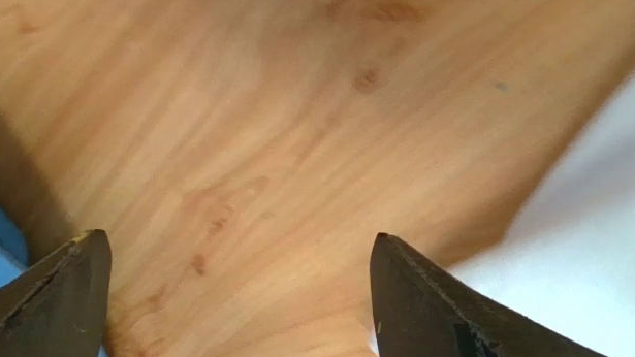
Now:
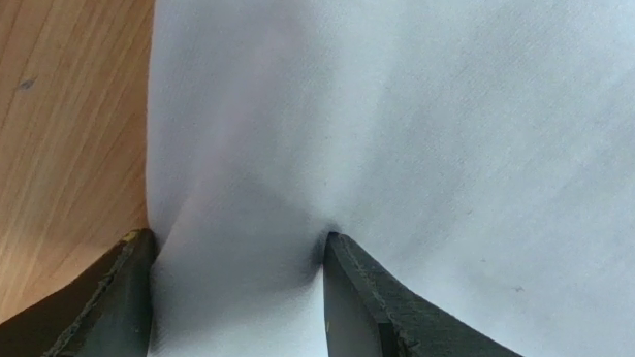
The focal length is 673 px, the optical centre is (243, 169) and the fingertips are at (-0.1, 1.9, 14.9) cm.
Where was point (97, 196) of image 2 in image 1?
[493, 192]
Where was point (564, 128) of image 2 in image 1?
out of view
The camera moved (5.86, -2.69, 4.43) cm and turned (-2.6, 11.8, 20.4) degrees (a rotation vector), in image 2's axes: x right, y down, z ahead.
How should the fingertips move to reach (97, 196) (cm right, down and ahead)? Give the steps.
Match in image 1: (493, 192)
Lens distortion: small
Without the rotation = (493, 192) rotated by (2.6, -11.8, -20.4) degrees = (335, 101)
Shift in x = 335 − 97 = 238 px
Pixels from centre = 335 − 243 = 92 px
Depth = (focal length × move right − pixels from centre × move ahead) ÷ shift = (673 × 5.86 − 92 × 4.43) ÷ 238 = (3943.78 − 407.56) ÷ 238 = 3536.22 ÷ 238 = 14.9 cm
Right of the camera = (x − centre x) × depth ÷ focal length = (97 − 243) × 14.9 ÷ 673 = -3.2 cm
Down from the camera = (y − centre y) × depth ÷ focal length = (196 − 169) × 14.9 ÷ 673 = 0.6 cm
Offset = (right, down, depth) − fingertips = (-3.2, 0.6, 14.9) − (-0.1, 1.9, 14.9) = (-3.1, -1.3, 0.0) cm
Between the fingers? maybe
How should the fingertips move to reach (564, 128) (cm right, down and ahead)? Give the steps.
Match in image 1: out of view, so can't triangulate
Depth ≈ 13.1 cm
Right of the camera = (x − centre x) × depth ÷ focal length = (564 − 243) × 13.1 ÷ 673 = 6.2 cm
Down from the camera = (y − centre y) × depth ÷ focal length = (128 − 169) × 13.1 ÷ 673 = -0.8 cm
Offset = (right, down, depth) − fingertips = (6.2, -0.8, 13.1) − (-0.1, 1.9, 14.9) = (6.3, -2.7, -1.8) cm
Between the fingers? no
